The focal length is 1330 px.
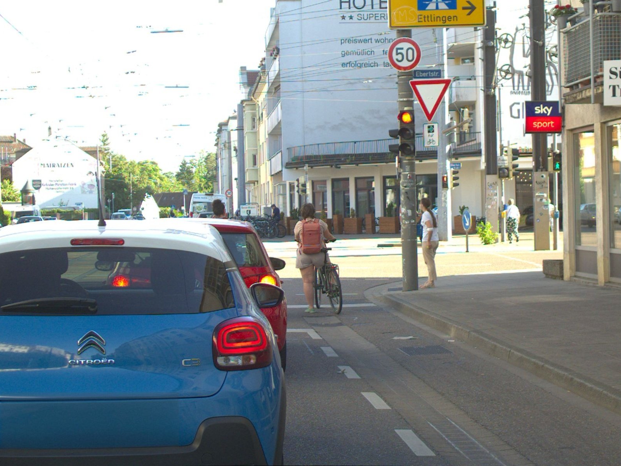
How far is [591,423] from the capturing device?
31.1ft

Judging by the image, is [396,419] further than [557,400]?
No

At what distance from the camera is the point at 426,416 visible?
10265 mm

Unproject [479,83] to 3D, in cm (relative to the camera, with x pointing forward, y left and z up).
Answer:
(6553, -831, 730)

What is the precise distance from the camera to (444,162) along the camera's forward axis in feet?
224

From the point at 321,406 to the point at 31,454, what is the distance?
17.4ft

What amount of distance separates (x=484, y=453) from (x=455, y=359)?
504 cm

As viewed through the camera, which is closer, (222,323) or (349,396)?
(222,323)

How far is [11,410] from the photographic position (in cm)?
552

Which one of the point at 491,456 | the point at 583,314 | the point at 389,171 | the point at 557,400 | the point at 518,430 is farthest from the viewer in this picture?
the point at 389,171

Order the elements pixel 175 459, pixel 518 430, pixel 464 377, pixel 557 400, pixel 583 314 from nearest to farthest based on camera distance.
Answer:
pixel 175 459 < pixel 518 430 < pixel 557 400 < pixel 464 377 < pixel 583 314

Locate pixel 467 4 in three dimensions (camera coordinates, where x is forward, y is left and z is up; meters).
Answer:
(23.16, -2.73, 3.95)

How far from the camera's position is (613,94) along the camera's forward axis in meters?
19.3

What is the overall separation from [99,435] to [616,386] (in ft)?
19.7

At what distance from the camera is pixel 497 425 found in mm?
9591

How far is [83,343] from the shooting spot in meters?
5.61

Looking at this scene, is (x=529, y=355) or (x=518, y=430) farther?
(x=529, y=355)

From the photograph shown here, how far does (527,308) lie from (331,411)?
7867mm

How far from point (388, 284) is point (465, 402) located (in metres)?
15.7

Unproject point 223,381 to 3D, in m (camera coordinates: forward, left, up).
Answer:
(5.66, 0.37, -0.63)

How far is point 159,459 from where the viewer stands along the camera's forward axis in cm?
556

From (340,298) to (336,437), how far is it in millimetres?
11260

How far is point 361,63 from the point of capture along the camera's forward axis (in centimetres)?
7402
